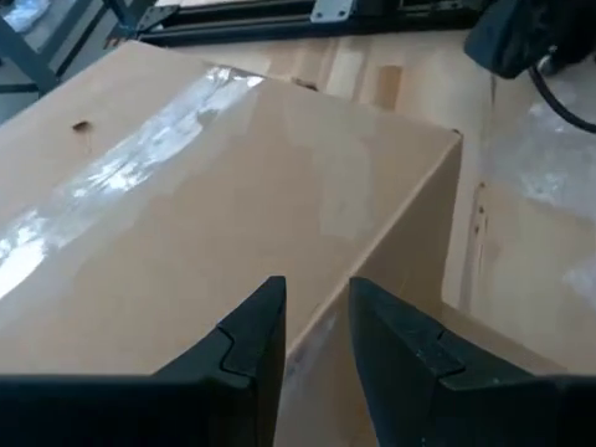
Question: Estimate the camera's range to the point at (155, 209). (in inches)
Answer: About 7.7 inches.

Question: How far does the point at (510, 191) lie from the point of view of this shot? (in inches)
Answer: About 14.9 inches.

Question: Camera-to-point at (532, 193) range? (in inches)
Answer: About 14.7 inches.

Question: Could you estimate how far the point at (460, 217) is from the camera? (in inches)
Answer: About 14.9 inches.

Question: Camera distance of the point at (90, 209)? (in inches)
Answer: About 8.1 inches.

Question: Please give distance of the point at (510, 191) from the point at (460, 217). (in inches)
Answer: About 2.1 inches.

